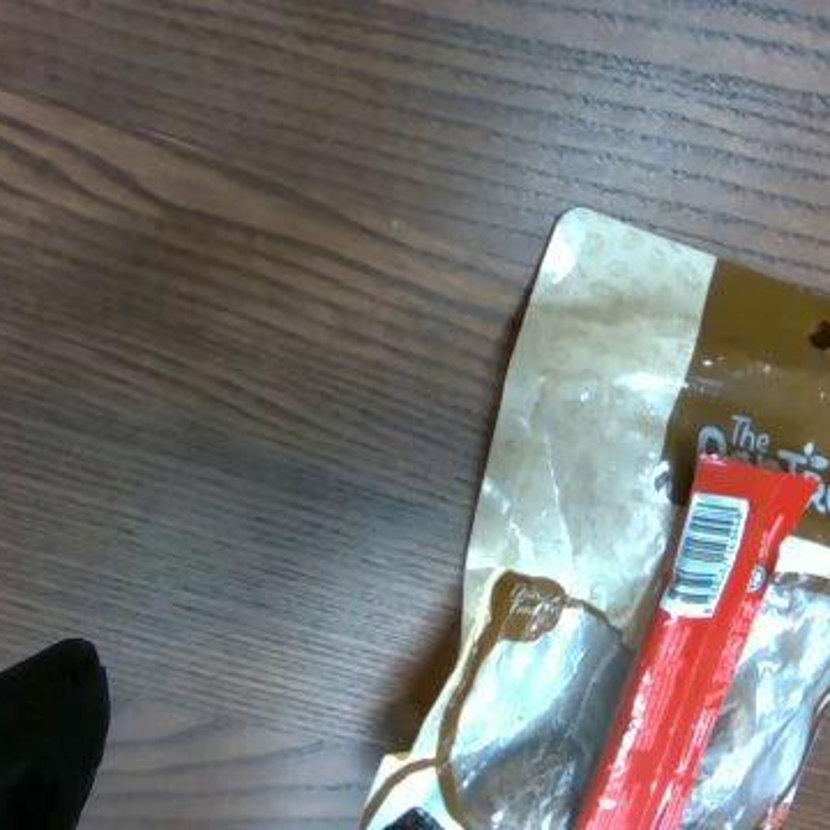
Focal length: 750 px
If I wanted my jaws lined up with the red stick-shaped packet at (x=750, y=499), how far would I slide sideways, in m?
Right 0.067m.

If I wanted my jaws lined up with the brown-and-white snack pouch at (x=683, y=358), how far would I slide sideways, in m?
Right 0.052m.

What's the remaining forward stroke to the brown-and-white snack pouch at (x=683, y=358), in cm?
Roughly 11.5cm.

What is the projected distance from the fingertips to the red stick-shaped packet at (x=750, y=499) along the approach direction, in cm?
Roughly 9.1cm.

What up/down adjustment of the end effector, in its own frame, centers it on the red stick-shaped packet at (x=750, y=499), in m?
Down 0.030m.

